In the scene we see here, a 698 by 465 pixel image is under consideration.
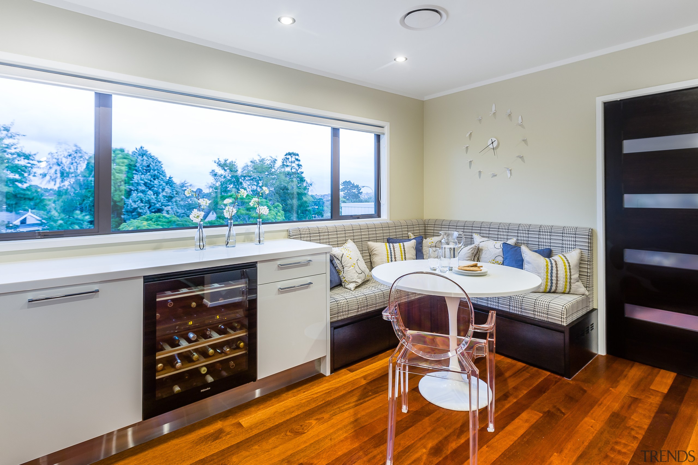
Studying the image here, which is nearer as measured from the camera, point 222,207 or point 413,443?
point 413,443

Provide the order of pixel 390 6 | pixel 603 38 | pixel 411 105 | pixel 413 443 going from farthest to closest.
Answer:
pixel 411 105 > pixel 603 38 > pixel 390 6 > pixel 413 443

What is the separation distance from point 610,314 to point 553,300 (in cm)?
66

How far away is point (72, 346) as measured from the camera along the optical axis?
65.3 inches

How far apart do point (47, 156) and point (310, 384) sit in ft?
7.19

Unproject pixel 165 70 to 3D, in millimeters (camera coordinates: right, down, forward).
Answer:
(-1258, -1108, 2445)

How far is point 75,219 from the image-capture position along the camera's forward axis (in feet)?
7.39

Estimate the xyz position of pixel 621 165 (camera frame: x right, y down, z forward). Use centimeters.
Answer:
(212, -52, 278)

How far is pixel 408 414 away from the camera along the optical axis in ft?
6.84

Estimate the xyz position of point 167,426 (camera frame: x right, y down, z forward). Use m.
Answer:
(-1.01, 1.08, 1.99)

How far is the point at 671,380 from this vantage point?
246 cm

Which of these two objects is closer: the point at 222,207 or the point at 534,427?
the point at 534,427

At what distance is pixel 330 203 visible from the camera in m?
3.57

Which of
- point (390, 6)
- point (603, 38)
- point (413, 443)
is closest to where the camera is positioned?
point (413, 443)

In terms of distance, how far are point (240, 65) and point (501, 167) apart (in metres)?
2.56

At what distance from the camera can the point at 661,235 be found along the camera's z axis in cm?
260

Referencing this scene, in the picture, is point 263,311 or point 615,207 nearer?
point 263,311

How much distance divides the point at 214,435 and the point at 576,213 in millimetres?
3152

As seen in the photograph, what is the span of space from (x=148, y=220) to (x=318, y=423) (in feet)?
5.81

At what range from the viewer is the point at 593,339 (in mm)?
2838

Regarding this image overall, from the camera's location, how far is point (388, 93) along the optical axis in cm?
381

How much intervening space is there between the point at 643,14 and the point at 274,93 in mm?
2600

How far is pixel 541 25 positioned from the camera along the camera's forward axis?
7.90 feet
